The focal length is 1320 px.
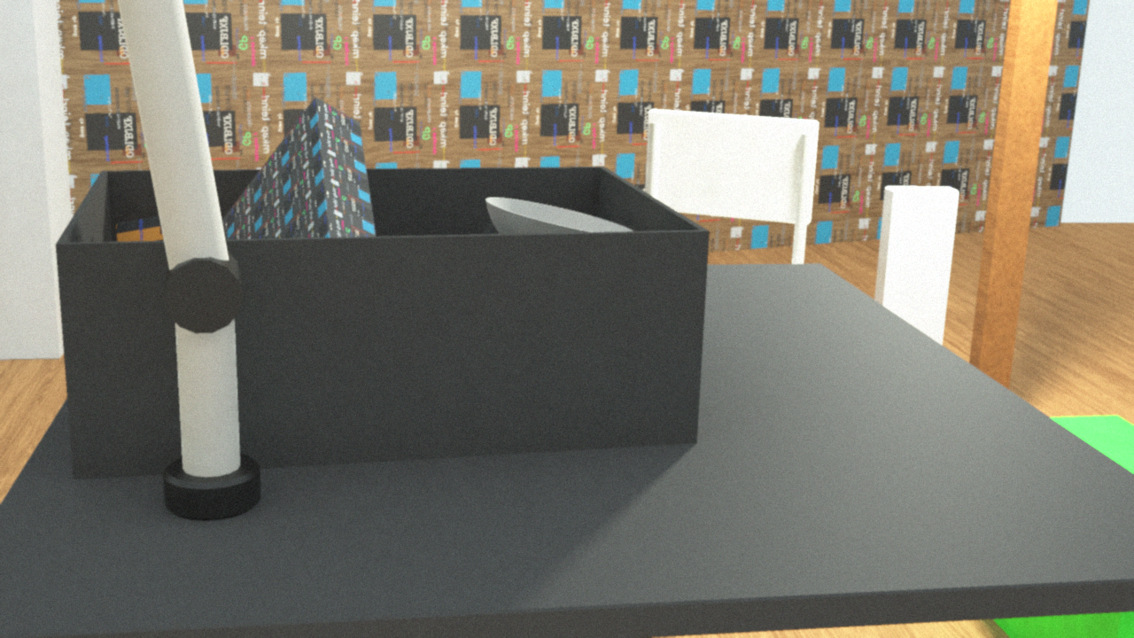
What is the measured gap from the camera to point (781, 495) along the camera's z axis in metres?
1.22

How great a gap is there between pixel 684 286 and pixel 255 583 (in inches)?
19.97

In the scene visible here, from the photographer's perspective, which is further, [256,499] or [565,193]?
[565,193]

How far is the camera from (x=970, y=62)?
599.4 centimetres

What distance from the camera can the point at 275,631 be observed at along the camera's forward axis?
0.96 metres

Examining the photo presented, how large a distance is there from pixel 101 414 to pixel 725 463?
0.59 metres

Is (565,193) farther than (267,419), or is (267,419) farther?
(565,193)

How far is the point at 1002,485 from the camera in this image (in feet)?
4.12

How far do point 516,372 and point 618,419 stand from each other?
0.386ft

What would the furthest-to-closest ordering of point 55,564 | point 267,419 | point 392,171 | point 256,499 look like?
point 392,171
point 267,419
point 256,499
point 55,564

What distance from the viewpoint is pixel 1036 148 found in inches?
132.43

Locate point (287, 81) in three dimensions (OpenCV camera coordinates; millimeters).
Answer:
(-1005, -855, 4733)

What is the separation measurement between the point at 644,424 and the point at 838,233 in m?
4.77

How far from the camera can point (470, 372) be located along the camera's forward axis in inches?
49.76

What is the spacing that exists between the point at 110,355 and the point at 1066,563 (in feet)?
2.78

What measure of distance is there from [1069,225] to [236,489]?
6.08m

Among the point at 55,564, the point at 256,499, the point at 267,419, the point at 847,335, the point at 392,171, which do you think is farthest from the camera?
the point at 847,335

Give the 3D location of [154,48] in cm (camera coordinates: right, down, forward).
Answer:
(-32.2, -21.1, 102.7)

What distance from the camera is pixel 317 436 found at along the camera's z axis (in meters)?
1.25

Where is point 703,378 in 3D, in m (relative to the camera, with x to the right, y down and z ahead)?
(0.161, 0.070, 1.547)

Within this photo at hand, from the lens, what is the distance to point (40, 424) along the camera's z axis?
11.245 feet

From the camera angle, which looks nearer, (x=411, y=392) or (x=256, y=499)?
(x=256, y=499)

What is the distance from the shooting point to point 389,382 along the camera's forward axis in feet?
4.09
